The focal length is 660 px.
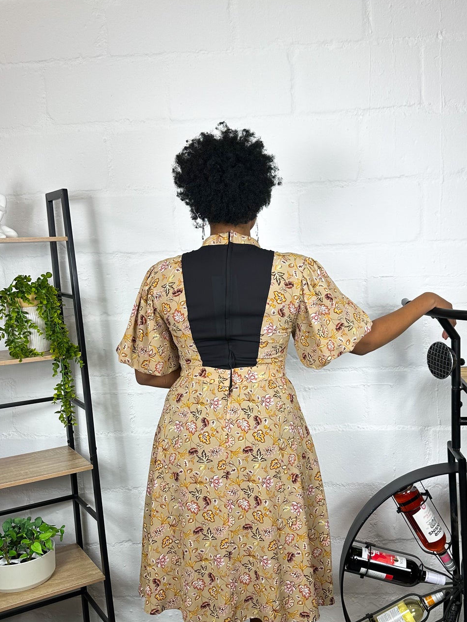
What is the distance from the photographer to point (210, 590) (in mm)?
1482

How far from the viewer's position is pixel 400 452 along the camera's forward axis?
199 cm

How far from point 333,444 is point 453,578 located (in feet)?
1.68

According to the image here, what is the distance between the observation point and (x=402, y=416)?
1971 mm

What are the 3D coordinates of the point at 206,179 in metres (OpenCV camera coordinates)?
(-0.06, -0.28, 1.45)

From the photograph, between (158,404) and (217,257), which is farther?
(158,404)

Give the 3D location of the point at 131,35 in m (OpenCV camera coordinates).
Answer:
(-0.28, -0.77, 1.93)

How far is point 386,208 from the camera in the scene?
1.90 m

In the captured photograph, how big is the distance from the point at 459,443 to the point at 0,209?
136cm

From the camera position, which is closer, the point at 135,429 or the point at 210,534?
the point at 210,534

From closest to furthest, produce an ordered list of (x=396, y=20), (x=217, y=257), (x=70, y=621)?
1. (x=217, y=257)
2. (x=396, y=20)
3. (x=70, y=621)

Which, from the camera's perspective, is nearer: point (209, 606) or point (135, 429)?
point (209, 606)

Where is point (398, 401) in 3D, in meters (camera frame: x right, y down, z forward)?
(0.50, 0.27, 1.97)

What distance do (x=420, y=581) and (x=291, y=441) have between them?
24.4 inches

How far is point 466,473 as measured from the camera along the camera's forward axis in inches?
61.0

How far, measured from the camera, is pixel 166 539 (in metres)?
1.55

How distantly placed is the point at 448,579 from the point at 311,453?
58cm

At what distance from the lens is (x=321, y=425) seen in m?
2.00

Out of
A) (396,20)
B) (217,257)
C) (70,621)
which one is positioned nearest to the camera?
(217,257)

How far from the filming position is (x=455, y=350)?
4.97 ft

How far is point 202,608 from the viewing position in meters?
1.50

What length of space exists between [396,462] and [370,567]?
361 millimetres

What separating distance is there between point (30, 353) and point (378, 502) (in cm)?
100
